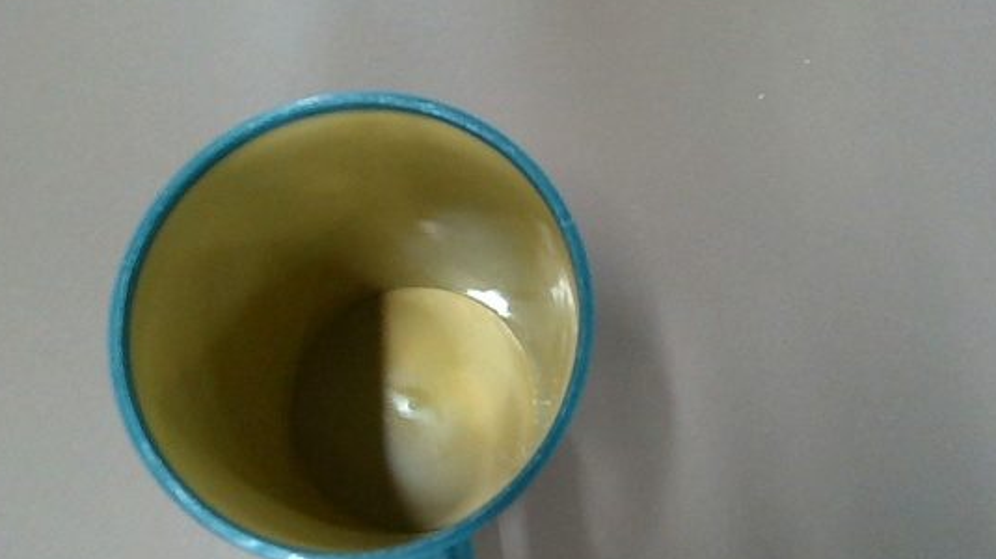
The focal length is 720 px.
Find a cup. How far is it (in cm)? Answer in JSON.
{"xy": [352, 317], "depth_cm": 19.7}
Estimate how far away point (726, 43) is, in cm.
24.7
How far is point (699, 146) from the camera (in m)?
0.237
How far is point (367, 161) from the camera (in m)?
0.146
